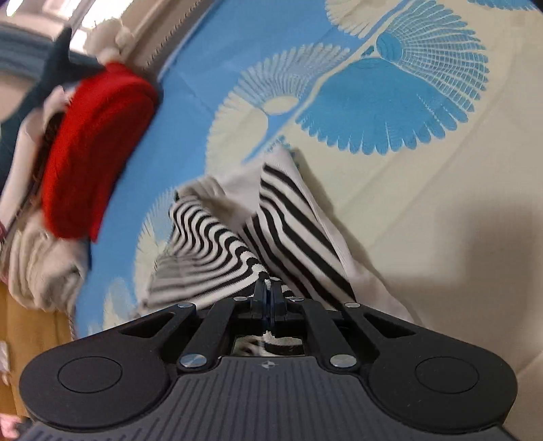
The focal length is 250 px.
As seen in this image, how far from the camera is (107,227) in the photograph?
2.234ft

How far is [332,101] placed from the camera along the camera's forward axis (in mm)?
254

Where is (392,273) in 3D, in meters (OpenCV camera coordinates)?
(0.101, 0.037, 0.189)

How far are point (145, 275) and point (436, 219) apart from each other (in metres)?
0.492

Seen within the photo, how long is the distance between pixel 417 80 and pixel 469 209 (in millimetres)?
139

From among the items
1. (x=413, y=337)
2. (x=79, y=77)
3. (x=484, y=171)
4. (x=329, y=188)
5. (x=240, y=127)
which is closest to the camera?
(x=413, y=337)

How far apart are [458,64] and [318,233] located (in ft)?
0.754

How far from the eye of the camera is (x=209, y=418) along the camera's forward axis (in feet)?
0.126

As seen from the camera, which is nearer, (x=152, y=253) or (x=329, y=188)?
(x=329, y=188)

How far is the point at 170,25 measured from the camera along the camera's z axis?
738 mm

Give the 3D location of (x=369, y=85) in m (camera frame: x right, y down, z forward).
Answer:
(0.107, -0.153, 0.227)

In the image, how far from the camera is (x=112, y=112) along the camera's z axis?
0.515m

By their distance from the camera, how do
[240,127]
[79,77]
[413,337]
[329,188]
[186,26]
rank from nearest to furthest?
[413,337], [329,188], [240,127], [79,77], [186,26]

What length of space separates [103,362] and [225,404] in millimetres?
34

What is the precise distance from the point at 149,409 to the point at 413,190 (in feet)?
0.723

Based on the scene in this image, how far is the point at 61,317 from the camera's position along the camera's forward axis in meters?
0.917

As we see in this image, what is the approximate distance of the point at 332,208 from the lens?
0.775 ft

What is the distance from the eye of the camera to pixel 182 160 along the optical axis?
44.0 centimetres

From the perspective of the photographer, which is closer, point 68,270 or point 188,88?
point 188,88

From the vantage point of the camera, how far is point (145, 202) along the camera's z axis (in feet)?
1.704

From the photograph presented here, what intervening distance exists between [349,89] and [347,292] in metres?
0.216

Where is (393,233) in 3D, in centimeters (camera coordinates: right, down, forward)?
(10.4, 0.4, 19.4)
